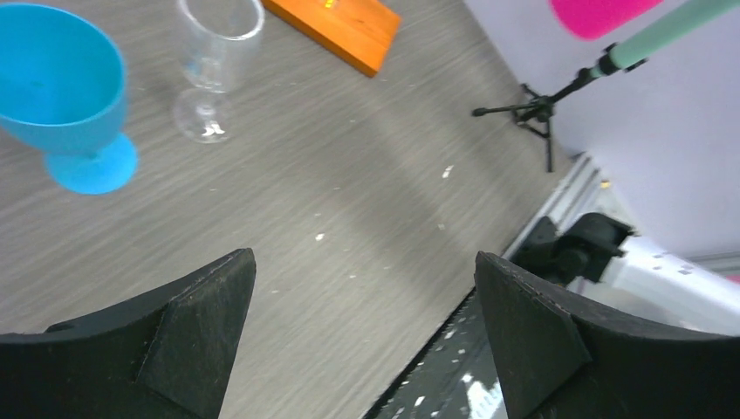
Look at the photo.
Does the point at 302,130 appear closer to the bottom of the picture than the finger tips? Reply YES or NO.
NO
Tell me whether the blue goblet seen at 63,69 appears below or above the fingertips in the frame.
above
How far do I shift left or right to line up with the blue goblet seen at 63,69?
227 millimetres left
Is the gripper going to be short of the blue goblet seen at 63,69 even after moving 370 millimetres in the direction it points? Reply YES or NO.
NO
